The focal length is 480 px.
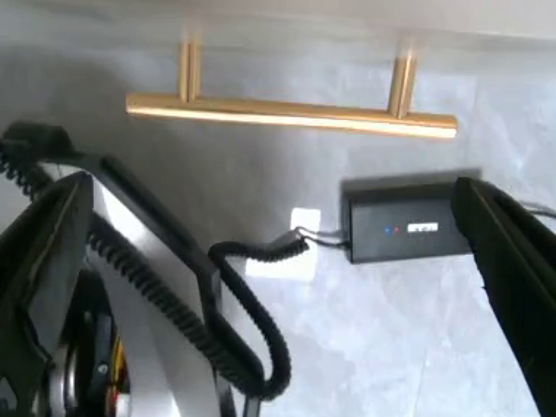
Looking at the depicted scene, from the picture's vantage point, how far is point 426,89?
65.4 cm

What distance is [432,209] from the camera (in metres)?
0.665

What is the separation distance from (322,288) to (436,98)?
0.306 metres

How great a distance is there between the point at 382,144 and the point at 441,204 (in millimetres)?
114

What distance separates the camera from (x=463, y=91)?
658 millimetres

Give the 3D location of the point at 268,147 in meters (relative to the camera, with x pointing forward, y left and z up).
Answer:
(0.657, 0.014, 0.086)

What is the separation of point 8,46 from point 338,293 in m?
0.561

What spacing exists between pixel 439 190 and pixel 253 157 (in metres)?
0.260

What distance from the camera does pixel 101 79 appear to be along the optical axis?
0.605m

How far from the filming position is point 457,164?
2.233 feet

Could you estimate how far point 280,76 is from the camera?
0.627 meters

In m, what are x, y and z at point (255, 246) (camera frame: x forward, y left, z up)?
(0.691, 0.034, -0.055)

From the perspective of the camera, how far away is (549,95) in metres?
0.670

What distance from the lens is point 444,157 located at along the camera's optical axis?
0.677m

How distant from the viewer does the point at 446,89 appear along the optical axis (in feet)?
2.151

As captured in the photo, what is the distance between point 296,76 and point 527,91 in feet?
1.042

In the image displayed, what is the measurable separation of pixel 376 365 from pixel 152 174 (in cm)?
43.6

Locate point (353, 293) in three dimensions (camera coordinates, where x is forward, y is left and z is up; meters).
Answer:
(0.694, -0.106, -0.121)
